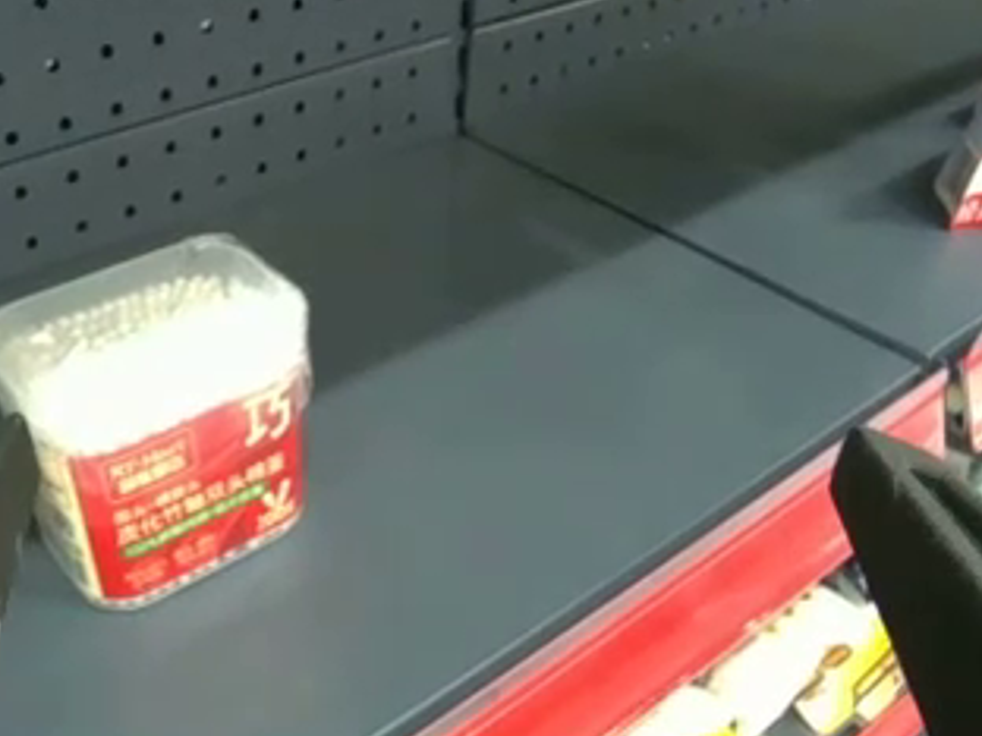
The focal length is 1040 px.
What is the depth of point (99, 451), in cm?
29.5
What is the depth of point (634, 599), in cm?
34.2
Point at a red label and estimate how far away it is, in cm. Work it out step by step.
Location: (193, 492)
Endpoints: (87, 535), (300, 457)
Size in pixels = √((300 - 87)² + (535 - 457)²) = 227 px
Real size ≈ 7.2 cm
Depth = focal length · real size / size in pixels = 1040 · 7.2 / 227 = 33.0 cm
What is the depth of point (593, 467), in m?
0.38
